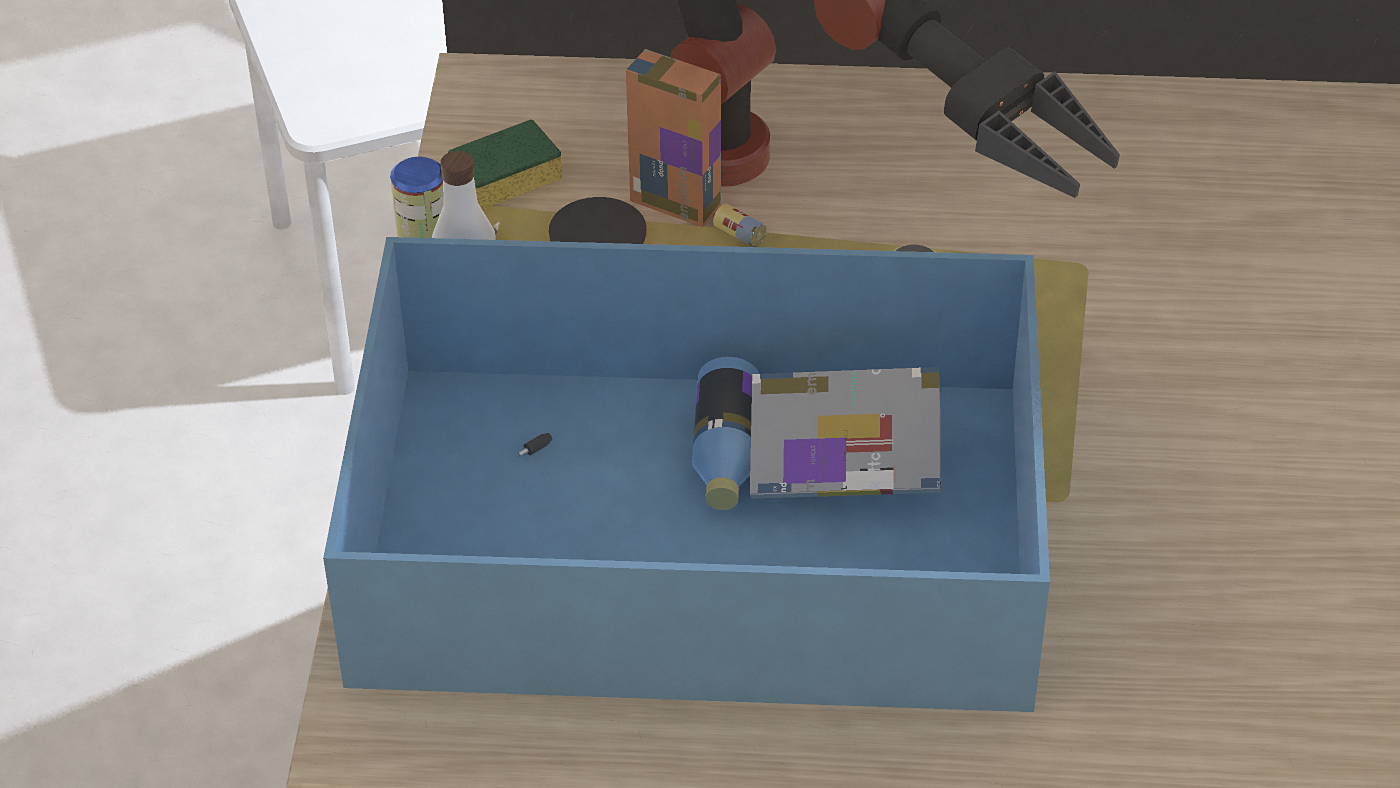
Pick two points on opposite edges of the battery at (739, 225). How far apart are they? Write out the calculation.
Physical size ≈ 5.7 cm
Opposite edges: (716, 212), (763, 238)
Apparent size = sqrt((763 - 716)^2 + (238 - 212)^2) = 54 px
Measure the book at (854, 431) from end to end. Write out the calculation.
Physical size ≈ 17.2 cm
Opposite edges: (751, 435), (939, 429)
Apparent size = sqrt((939 - 751)^2 + (435 - 429)^2) = 188 px
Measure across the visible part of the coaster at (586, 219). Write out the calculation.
Physical size ≈ 9.6 cm
Opposite edges: (552, 218), (645, 221)
Apparent size = sqrt((645 - 552)^2 + (221 - 218)^2) = 93 px
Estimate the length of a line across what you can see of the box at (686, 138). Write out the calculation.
Physical size ≈ 9.6 cm
Opposite edges: (628, 138), (720, 138)
Apparent size = 720 - 628 = 92 px
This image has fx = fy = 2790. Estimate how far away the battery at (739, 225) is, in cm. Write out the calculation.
Depth = focal length * physical size / apparent size = 2790 * 5.7 / 54 = 294.5 cm
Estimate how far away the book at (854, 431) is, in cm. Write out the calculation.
Depth = focal length * physical size / apparent size = 2790 * 17.2 / 188 = 255.3 cm
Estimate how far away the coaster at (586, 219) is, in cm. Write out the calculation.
Depth = focal length * physical size / apparent size = 2790 * 9.6 / 93 = 288.0 cm
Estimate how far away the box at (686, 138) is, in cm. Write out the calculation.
Depth = focal length * physical size / apparent size = 2790 * 9.6 / 92 = 291.1 cm
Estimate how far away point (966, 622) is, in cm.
232.5
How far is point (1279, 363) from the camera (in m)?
2.71
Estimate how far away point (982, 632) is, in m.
2.33
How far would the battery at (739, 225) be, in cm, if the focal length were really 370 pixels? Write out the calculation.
Depth = focal length * physical size / apparent size = 370 * 5.7 / 54 = 39.1 cm
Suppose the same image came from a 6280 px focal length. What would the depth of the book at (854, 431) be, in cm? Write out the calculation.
Depth = focal length * physical size / apparent size = 6280 * 17.2 / 188 = 574.6 cm
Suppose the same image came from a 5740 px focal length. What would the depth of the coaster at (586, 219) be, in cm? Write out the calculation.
Depth = focal length * physical size / apparent size = 5740 * 9.6 / 93 = 592.5 cm
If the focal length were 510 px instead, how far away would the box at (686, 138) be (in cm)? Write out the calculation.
Depth = focal length * physical size / apparent size = 510 * 9.6 / 92 = 53.2 cm
